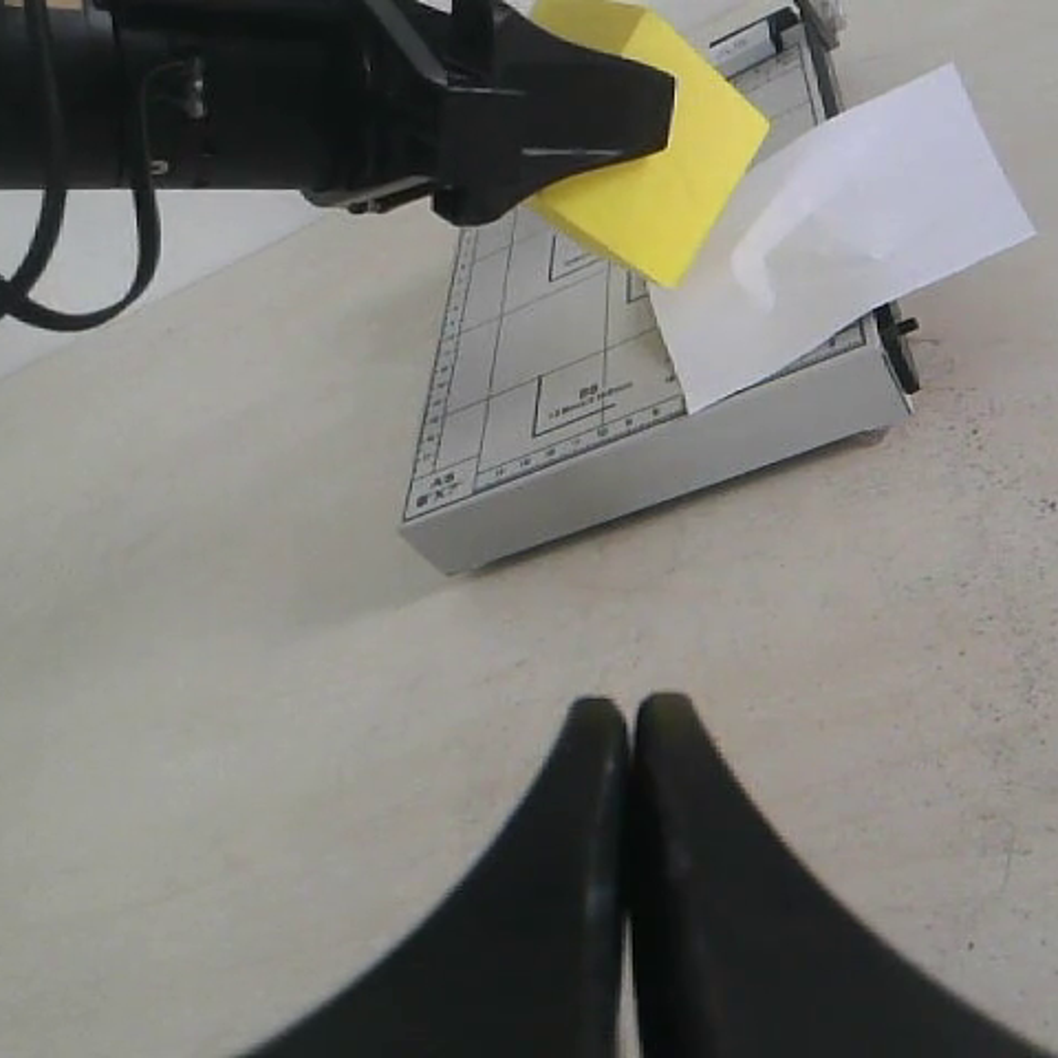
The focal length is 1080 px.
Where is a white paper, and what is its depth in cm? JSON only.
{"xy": [891, 197], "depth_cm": 35.6}
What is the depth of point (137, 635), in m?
0.50
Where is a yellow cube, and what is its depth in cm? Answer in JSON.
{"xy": [646, 214], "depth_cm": 32.9}
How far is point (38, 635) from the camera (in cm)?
54.4
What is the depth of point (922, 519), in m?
0.32
